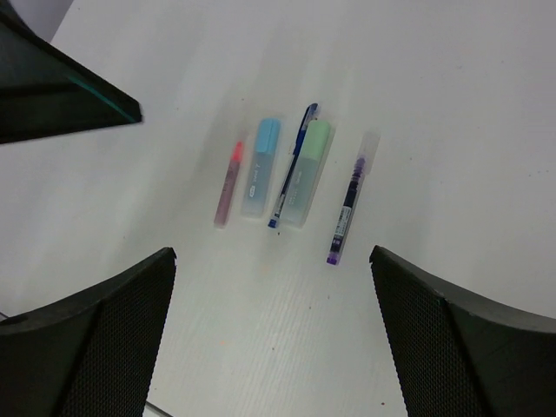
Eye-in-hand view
[request] If I put my fingers on the right side of the red-pink pen @ (221,219), from the camera's view, are they between the red-pink pen @ (221,219) and the blue pen @ (311,110)?
[reply] Yes
[request] Reading the picture like a line of English text, which of the blue pen @ (311,110) or the red-pink pen @ (221,219) would you reach last?
[reply] The blue pen
